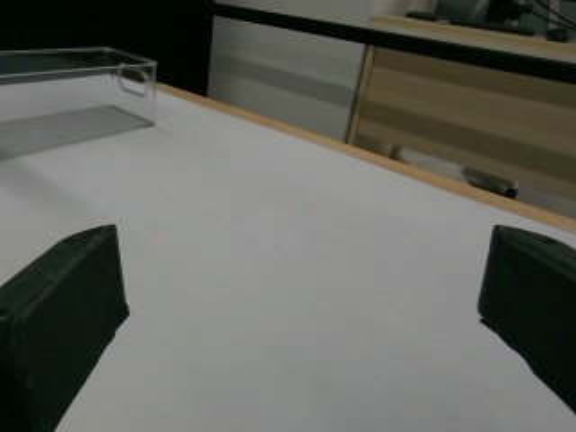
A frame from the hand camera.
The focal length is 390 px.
Between point (380, 207) and the bin at (20, 99), the distance is 33.8cm.
The depth gap between point (463, 371) and the farther point (377, 51) is 121.5cm.
Of point (521, 148) and the bin at (20, 99), the camera is closer to the bin at (20, 99).
Between point (303, 391) and point (470, 240), the object deeper in the scene is point (470, 240).
